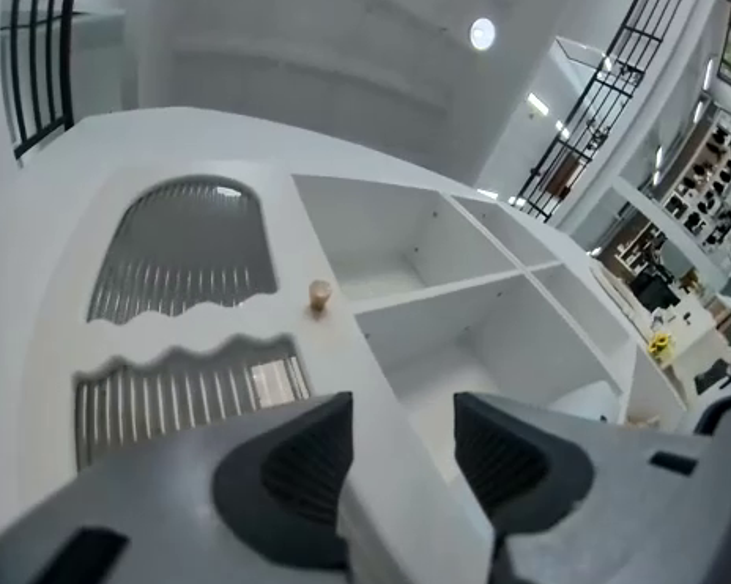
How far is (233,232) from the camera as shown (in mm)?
254

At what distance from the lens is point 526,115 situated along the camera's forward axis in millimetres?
3657

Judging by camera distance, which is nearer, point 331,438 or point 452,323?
point 331,438

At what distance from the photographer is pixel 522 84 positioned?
10.043 feet

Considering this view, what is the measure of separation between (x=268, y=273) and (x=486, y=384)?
508mm

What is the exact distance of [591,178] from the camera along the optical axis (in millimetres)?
2382

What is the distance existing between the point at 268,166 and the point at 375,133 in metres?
4.57

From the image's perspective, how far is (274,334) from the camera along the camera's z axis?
189 millimetres

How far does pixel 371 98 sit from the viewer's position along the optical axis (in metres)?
3.44

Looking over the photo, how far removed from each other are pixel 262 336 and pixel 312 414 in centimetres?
9.9

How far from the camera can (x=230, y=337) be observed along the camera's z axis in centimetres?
17.8

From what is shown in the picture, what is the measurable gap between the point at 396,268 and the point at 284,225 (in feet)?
1.46

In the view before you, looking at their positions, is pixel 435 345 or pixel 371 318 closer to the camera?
pixel 371 318

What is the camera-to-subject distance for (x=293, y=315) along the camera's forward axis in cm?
20.5

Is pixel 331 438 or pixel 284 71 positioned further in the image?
pixel 284 71

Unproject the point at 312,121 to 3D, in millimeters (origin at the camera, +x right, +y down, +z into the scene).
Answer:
(-982, -2830, 3491)

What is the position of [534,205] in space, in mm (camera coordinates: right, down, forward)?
(3025, -1577, 3456)
